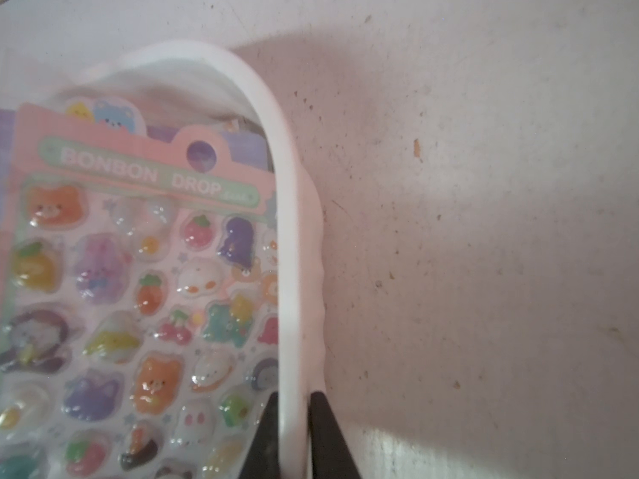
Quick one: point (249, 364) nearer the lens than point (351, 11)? Yes
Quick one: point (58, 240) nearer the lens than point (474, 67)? Yes
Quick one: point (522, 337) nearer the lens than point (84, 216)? No
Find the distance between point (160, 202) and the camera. 9.2 cm
